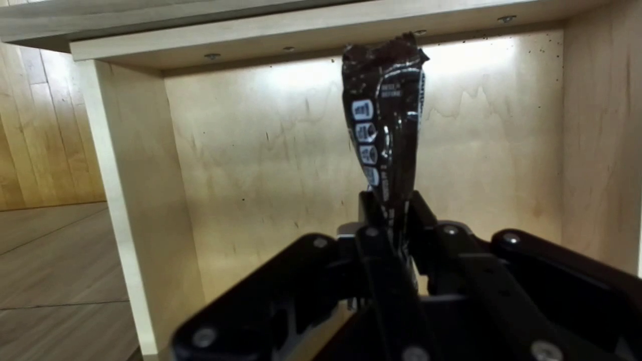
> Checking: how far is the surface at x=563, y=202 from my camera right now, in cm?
approximately 32 centimetres
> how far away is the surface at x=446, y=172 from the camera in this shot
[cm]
approximately 33 centimetres
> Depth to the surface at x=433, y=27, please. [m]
approximately 0.26 metres
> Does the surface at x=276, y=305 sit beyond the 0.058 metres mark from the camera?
yep
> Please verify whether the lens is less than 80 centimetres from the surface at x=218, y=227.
yep
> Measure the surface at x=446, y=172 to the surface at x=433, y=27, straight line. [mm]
approximately 125 millimetres
